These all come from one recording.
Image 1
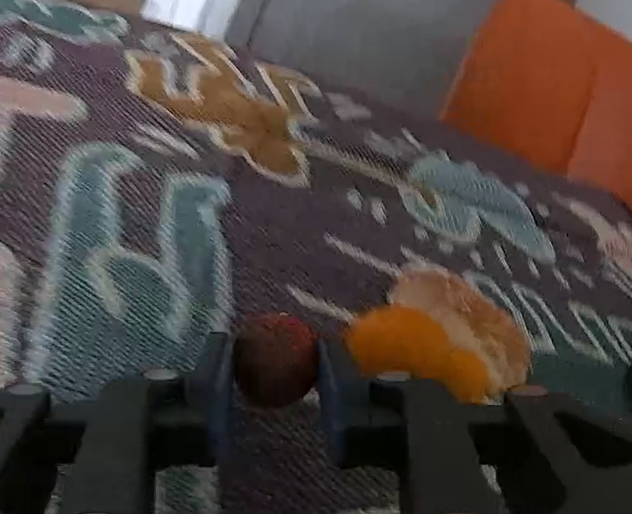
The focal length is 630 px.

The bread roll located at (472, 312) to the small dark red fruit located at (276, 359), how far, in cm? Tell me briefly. Approximately 13.8 cm.
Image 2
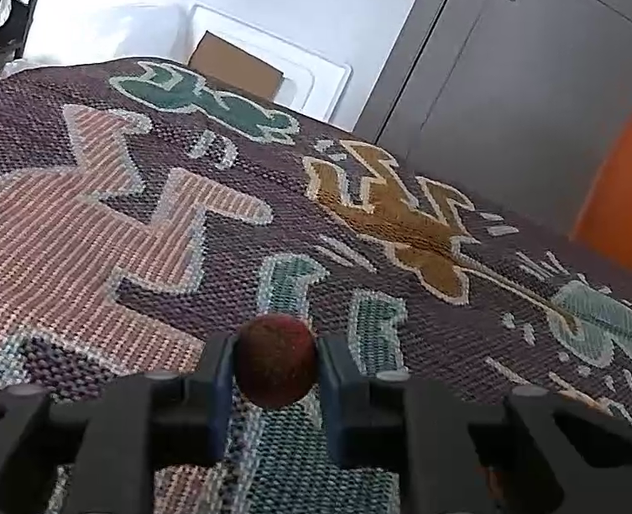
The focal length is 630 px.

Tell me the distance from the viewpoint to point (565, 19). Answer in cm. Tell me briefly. 150.0 cm or so.
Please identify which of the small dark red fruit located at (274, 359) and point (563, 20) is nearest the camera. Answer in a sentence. I'd say the small dark red fruit located at (274, 359).
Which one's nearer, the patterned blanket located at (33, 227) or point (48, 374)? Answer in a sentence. Point (48, 374) is closer.
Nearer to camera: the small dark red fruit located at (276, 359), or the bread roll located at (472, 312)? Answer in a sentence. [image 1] The nearer one is the small dark red fruit.
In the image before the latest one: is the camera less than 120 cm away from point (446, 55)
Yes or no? No
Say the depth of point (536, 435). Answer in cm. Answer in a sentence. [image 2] I'd say 8.6 cm.
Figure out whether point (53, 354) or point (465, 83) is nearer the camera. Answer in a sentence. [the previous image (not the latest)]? Point (53, 354) is in front.
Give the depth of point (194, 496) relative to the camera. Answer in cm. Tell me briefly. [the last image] Roughly 16.7 cm from the viewpoint.
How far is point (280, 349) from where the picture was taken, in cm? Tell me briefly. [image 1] Approximately 13.9 cm.
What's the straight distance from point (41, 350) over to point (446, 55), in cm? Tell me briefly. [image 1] Estimated: 170.2 cm.
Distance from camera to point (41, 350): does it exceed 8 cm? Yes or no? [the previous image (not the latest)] Yes
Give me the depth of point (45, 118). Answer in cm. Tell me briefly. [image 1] Estimated at 26.1 cm.
